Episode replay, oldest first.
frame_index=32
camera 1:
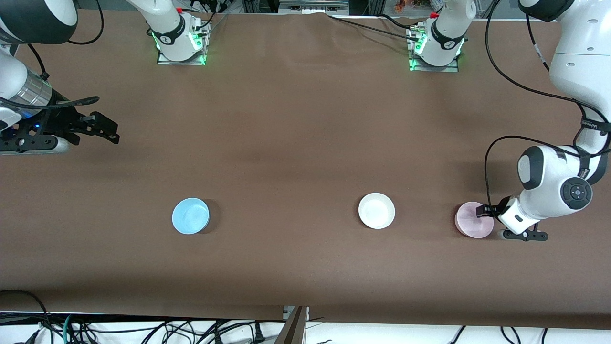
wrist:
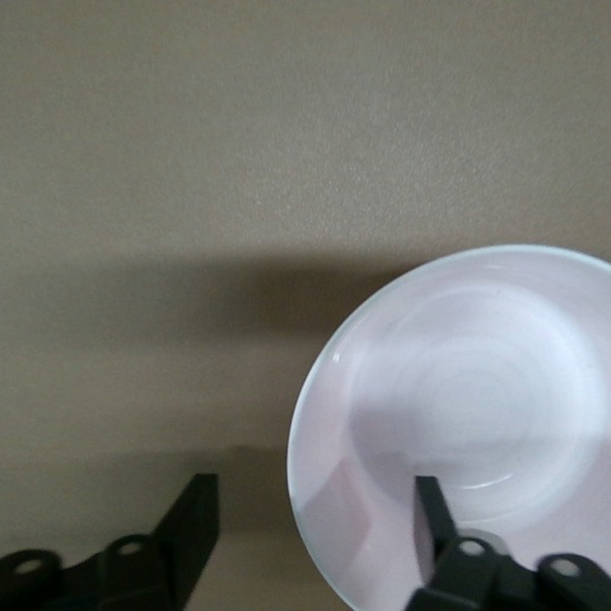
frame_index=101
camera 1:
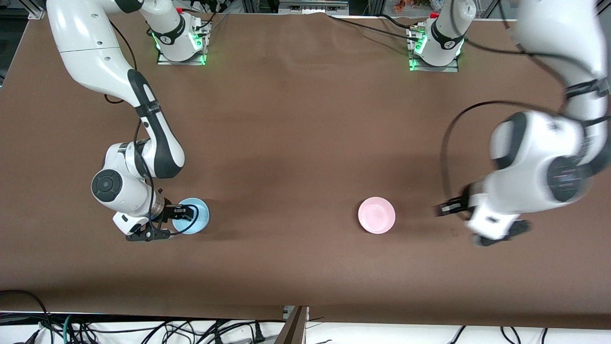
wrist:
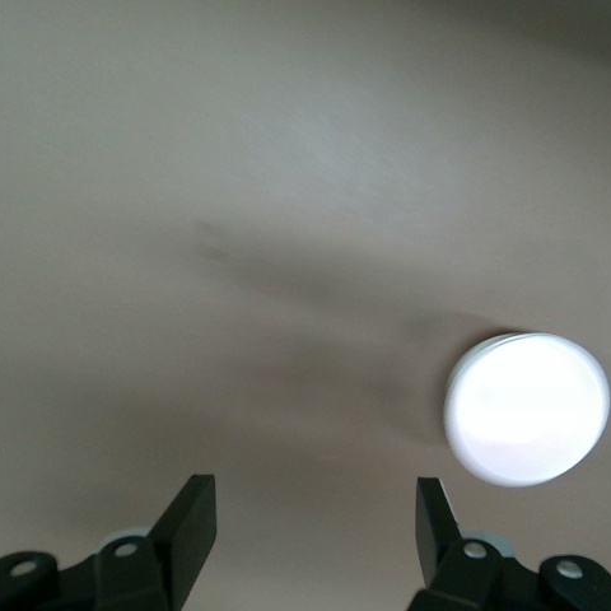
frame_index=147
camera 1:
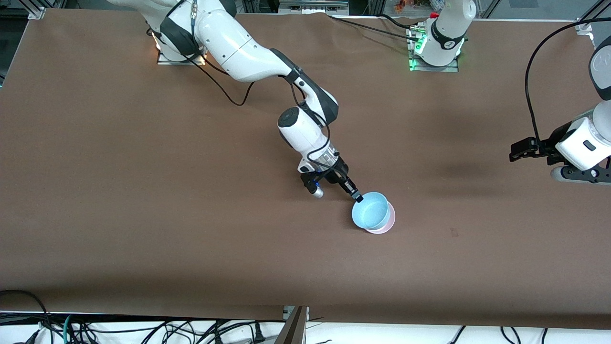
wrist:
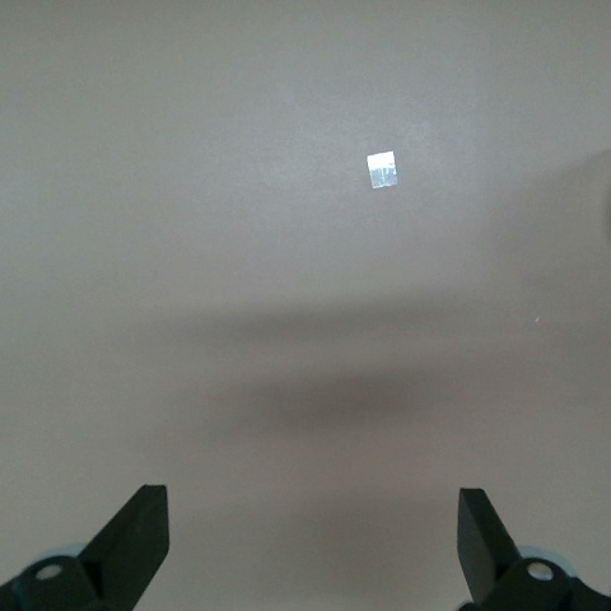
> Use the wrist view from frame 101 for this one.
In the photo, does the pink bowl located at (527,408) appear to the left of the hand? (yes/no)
No.
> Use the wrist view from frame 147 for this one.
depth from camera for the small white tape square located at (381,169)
Roughly 0.456 m.
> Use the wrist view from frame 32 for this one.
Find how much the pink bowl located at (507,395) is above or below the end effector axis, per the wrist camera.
Nudge it 0.031 m up.
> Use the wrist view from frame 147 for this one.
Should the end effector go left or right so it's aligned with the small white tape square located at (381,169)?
For the small white tape square located at (381,169), it's right.
